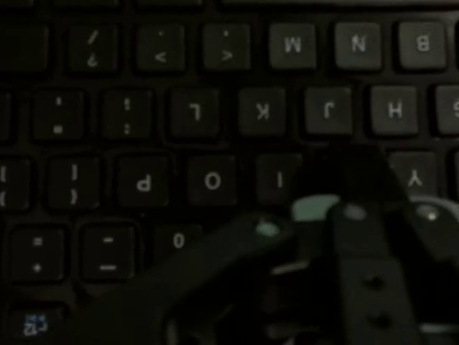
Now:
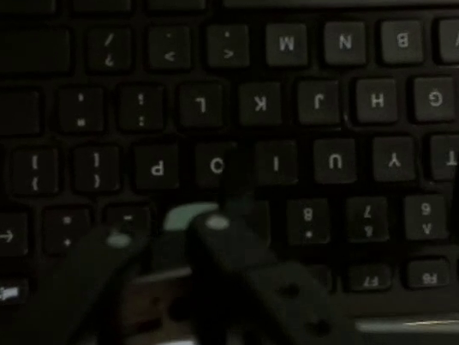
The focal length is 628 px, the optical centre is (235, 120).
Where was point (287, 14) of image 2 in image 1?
[293, 13]
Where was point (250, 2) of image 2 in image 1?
out of view
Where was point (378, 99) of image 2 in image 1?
[396, 109]
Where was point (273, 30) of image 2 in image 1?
[278, 30]
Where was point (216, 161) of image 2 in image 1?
[211, 176]
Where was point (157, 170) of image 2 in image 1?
[144, 185]
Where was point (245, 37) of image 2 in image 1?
[246, 37]
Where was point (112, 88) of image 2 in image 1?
[95, 92]
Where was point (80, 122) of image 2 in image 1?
[57, 129]
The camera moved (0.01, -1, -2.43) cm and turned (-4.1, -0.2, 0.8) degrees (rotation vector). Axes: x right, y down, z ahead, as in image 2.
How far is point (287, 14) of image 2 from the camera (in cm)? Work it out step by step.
Same point in image 1: (293, 13)
Lens distortion: small
With the camera's turn undone = (293, 13) rotated by (4.1, 0.2, -0.8) degrees = (294, -35)
Shift in y = -35 - 14 = -49 px
Pixels from centre = -35 - 120 = -155 px
Depth = (focal length * move down - pixels from centre * move ahead) / shift = (628 * (-1) - (-155) * (-2.43)) / (-49) = (-628 - 376.65) / (-49) = -1004.65 / (-49) = 20.5 cm
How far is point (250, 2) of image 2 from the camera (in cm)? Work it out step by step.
Same point in image 1: out of view, so can't triangulate
Estimated depth ~ 20.1 cm
